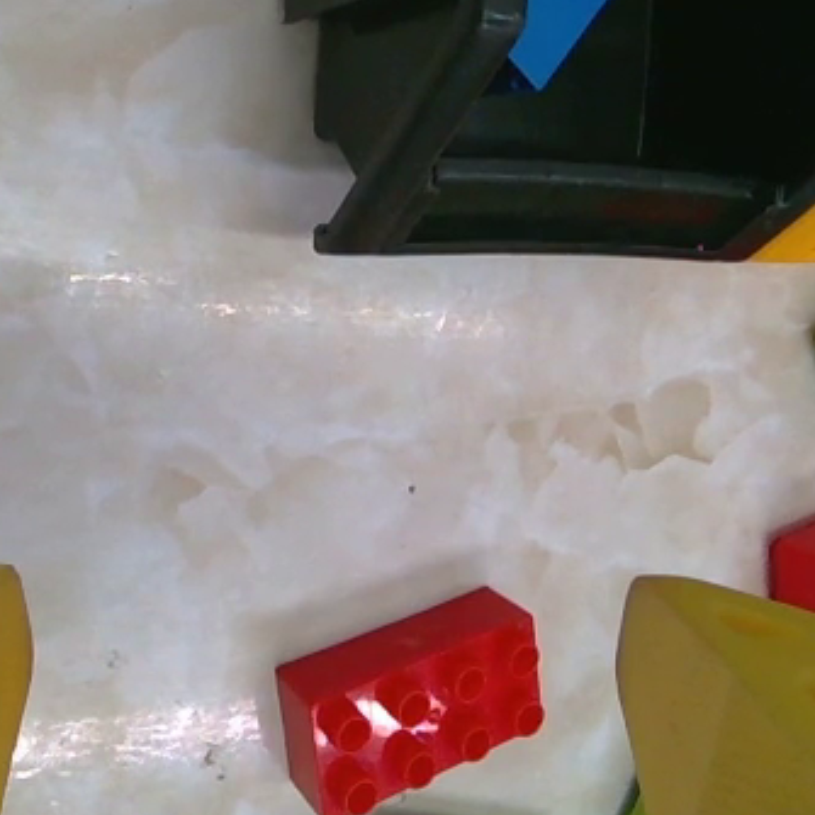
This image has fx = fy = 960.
[request] Can you estimate how long the red lego at <422, 694> is?
[reply] 6.6 centimeters
[request] Hey, how wide's the red lego at <422, 694>?
[reply] 3.5 centimeters
